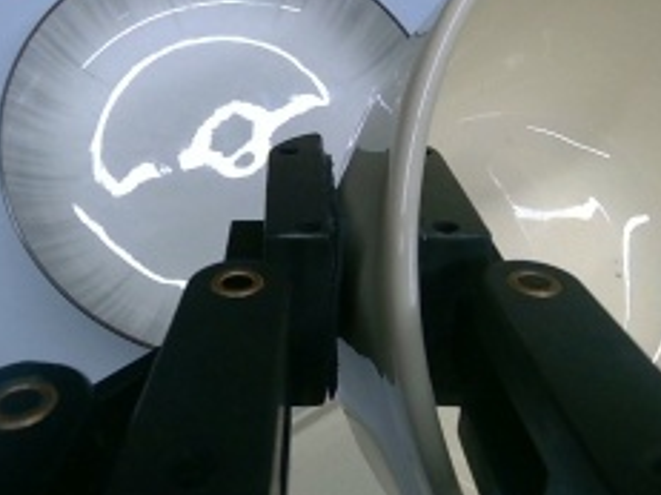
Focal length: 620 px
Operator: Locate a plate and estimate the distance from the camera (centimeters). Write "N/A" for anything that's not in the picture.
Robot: (161, 161), 26.5 cm
